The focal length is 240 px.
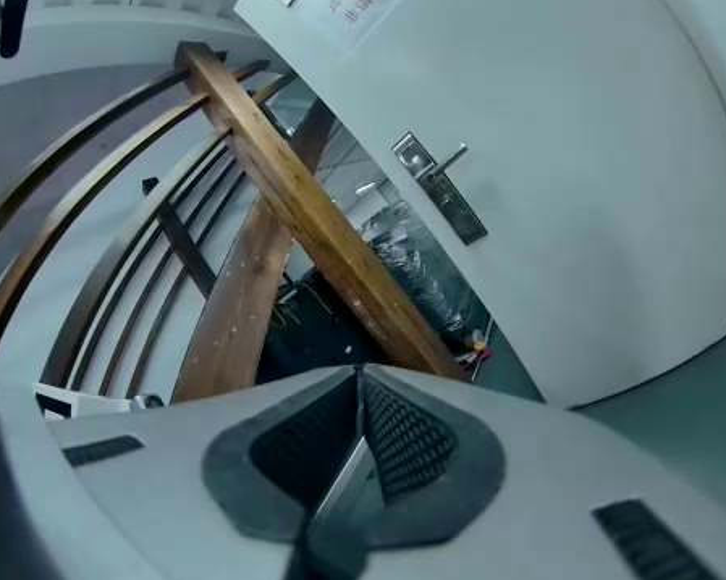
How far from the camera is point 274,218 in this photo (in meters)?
0.891

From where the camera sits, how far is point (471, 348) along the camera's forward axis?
1.443m

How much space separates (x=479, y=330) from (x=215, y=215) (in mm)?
2415

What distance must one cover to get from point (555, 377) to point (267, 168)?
1.294 m

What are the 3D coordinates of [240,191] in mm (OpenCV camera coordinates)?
(-1326, -1027, 2301)

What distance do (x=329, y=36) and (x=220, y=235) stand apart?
2.021m

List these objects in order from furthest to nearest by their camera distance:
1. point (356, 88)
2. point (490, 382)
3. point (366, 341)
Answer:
1. point (366, 341)
2. point (490, 382)
3. point (356, 88)

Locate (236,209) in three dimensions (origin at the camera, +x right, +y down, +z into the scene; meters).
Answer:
(-1.294, -0.796, 2.225)

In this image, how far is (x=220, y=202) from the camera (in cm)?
211.3

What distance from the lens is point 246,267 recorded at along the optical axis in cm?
75.9

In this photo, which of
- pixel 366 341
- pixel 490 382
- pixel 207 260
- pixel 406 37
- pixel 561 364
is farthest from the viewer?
pixel 207 260

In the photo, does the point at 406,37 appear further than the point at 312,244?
No

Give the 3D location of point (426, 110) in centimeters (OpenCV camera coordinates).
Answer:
(16.2, -44.3, 50.0)

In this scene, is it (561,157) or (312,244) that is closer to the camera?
(561,157)

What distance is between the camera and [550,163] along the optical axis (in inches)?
17.40

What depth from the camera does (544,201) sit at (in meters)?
0.494

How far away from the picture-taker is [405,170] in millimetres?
611

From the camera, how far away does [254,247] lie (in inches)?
31.51

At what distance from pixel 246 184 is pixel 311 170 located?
5.418 ft

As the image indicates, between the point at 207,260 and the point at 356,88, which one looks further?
the point at 207,260

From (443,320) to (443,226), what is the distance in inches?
35.34

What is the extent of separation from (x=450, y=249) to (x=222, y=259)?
6.599ft

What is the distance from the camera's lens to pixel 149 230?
1.574m
